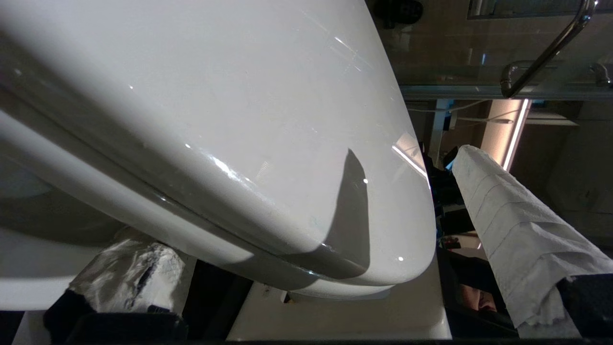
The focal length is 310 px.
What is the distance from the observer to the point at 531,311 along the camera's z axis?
0.211 ft
